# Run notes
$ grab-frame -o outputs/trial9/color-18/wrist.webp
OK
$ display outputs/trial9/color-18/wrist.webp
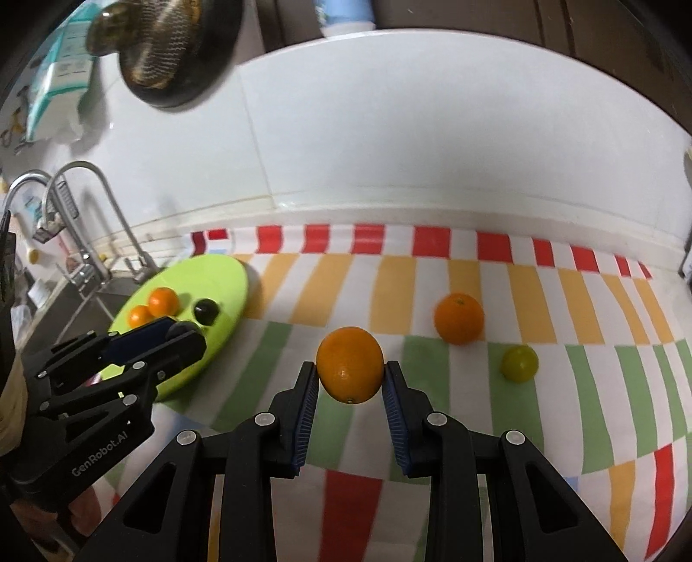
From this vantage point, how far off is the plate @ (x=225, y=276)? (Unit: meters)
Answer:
roughly 0.29 m
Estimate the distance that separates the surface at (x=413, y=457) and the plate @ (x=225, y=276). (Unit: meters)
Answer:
roughly 0.28 m
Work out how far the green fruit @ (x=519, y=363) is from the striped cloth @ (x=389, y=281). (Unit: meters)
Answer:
roughly 0.15 m
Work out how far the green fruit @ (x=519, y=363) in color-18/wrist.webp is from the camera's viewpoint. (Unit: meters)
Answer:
roughly 0.16 m
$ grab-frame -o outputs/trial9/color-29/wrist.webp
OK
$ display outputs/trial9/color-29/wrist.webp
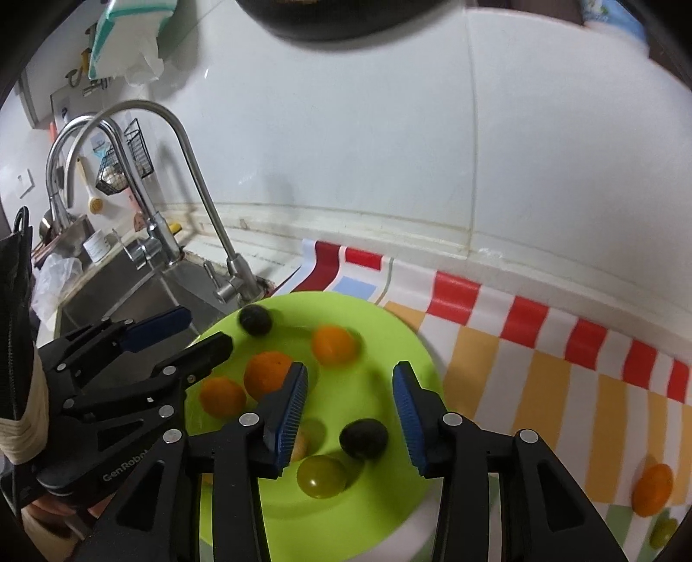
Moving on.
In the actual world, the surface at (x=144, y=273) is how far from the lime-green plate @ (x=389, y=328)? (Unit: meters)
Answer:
roughly 0.54 m
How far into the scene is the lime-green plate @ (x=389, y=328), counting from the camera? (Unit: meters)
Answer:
roughly 0.20 m
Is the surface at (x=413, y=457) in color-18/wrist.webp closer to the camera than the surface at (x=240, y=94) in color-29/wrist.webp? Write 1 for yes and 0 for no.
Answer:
1
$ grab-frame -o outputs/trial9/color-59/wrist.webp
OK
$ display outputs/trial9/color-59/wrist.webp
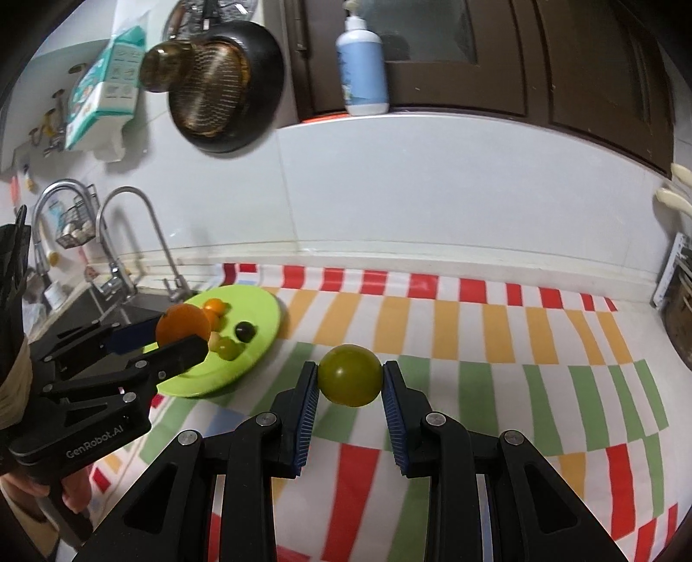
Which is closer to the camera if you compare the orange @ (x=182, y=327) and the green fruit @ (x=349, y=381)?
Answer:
the green fruit
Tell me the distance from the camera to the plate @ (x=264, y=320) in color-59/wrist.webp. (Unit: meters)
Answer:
roughly 0.35 m
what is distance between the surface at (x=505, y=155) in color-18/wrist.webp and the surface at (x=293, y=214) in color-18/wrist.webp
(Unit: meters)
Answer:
roughly 0.27 m
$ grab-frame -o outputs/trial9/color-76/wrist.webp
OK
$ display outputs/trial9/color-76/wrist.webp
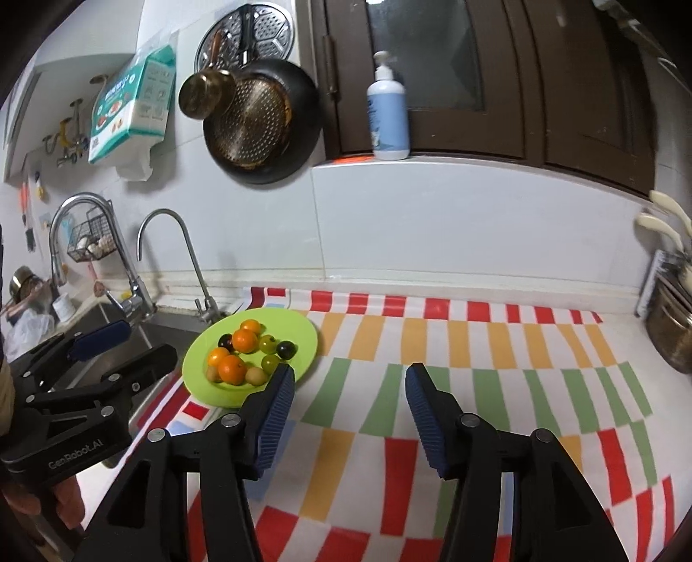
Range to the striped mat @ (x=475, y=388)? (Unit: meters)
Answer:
roughly 0.30 m
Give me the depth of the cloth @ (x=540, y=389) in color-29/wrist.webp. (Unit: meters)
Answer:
roughly 0.16 m
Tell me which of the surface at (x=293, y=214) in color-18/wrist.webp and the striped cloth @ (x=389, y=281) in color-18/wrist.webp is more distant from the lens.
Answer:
the surface at (x=293, y=214) in color-18/wrist.webp
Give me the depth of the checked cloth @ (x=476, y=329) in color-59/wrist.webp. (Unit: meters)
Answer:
roughly 0.31 m
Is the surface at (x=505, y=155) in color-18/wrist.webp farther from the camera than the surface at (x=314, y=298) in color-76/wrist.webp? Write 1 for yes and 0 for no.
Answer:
0
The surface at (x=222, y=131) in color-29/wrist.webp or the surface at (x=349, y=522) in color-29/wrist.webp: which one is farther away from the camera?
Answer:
the surface at (x=222, y=131) in color-29/wrist.webp
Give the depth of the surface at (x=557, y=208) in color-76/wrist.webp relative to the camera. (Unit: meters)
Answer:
roughly 0.33 m
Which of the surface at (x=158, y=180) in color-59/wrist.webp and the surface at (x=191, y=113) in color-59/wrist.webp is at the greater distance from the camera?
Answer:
the surface at (x=158, y=180) in color-59/wrist.webp
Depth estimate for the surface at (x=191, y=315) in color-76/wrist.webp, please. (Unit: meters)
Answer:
roughly 0.54 m
